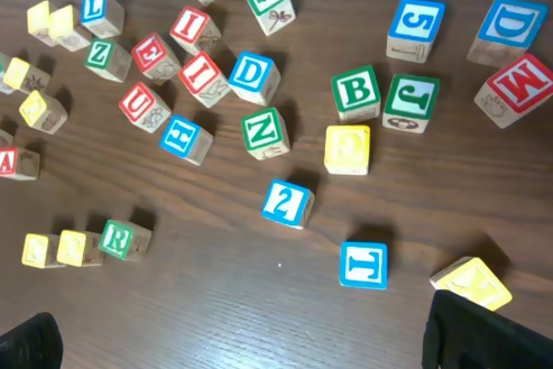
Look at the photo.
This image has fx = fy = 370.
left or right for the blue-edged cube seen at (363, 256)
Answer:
Right
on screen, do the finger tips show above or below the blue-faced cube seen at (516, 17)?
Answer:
Below
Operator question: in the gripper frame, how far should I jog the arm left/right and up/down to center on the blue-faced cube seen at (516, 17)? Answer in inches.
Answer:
7.2 in to the right and 3.2 in up
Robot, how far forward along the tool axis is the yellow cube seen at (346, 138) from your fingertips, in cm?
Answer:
Approx. 18.4 cm
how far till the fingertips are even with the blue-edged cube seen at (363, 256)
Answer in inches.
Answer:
Approx. 5.4 in
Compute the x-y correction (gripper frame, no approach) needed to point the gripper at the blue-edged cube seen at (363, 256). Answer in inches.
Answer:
3.5 in to the right and 2.6 in down
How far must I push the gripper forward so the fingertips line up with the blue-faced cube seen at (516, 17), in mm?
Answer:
Approx. 190 mm
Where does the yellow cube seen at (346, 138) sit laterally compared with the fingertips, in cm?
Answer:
8.0 cm to the right
